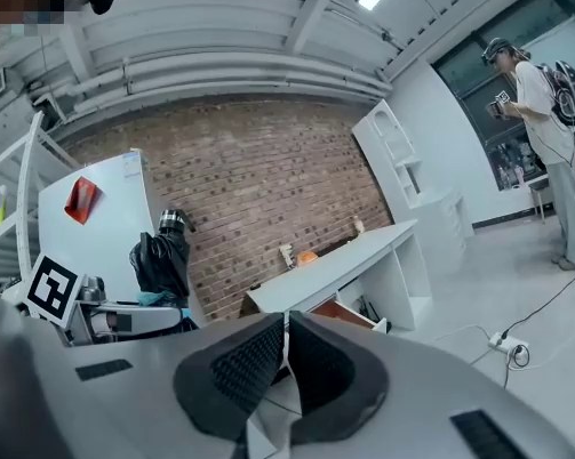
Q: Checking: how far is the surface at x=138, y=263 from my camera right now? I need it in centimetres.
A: Approximately 17.3 centimetres
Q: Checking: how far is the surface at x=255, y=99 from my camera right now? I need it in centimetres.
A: Approximately 149.4 centimetres
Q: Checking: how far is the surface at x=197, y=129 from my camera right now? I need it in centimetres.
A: Approximately 121.9 centimetres
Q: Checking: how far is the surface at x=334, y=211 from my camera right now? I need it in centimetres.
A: Approximately 155.4 centimetres
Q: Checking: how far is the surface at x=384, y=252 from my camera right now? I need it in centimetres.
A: Approximately 94.7 centimetres
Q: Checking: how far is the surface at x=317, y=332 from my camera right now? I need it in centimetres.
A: Approximately 8.0 centimetres
